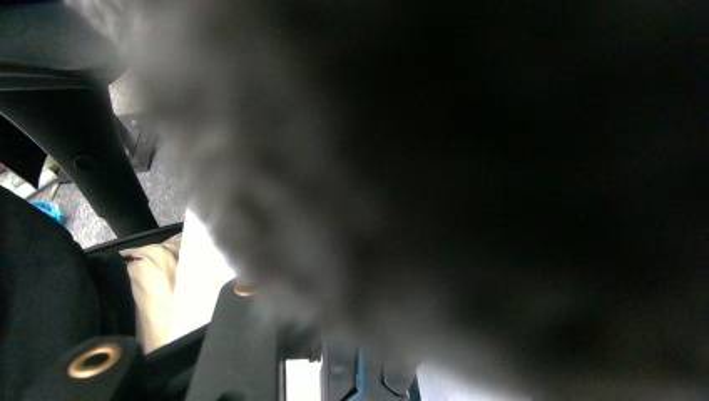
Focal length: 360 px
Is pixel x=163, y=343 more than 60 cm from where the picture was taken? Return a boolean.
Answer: False
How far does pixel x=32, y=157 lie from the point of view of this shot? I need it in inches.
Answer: 40 in.
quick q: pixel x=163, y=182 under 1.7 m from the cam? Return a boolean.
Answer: True
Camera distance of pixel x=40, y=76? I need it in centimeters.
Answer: 28 cm.
